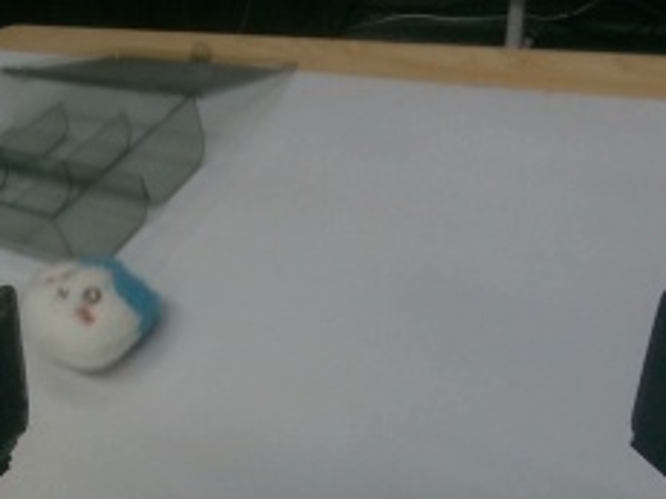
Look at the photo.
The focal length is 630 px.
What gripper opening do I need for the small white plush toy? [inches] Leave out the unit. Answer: 2.0
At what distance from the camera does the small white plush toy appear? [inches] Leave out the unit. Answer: 10.6
